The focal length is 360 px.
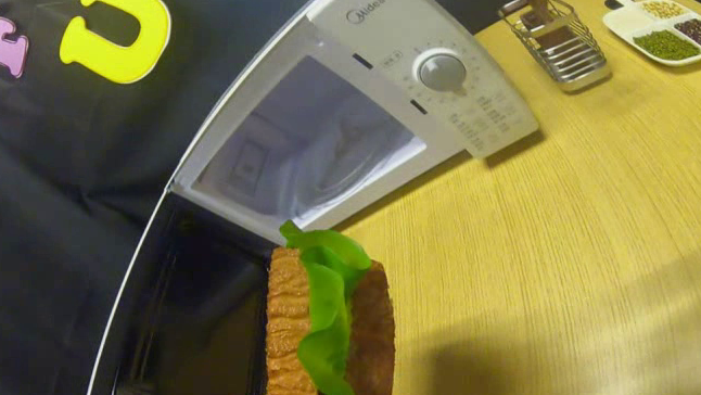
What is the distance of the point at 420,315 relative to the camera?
30.0 cm

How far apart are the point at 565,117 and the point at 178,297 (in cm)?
46.5

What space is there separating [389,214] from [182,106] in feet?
1.90

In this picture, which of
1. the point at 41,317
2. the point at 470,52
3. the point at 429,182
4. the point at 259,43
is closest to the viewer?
the point at 470,52

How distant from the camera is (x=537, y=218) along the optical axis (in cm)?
27.6

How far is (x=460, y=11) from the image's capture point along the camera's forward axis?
53.8cm

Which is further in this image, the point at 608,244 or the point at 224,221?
the point at 224,221

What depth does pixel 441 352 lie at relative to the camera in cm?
26.0

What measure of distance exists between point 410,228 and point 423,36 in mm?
229

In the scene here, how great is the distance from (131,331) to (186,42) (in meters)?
0.64

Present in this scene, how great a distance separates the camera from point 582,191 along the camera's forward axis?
10.10 inches

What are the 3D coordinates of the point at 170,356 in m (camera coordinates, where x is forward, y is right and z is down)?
(0.263, -0.169, 0.165)

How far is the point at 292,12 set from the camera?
0.57 metres

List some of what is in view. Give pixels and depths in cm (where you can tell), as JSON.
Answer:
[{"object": "wire rack", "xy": [559, 37]}, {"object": "microwave", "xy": [429, 73], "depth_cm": 27.5}, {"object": "divided dish", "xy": [668, 27]}, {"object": "wooden tabletop", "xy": [651, 234]}]

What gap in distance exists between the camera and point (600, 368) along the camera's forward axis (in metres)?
0.16

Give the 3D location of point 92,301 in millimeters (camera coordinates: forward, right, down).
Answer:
(1054, -1031, 429)

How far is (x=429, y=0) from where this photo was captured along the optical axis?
232mm

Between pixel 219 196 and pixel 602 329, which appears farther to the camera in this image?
pixel 219 196
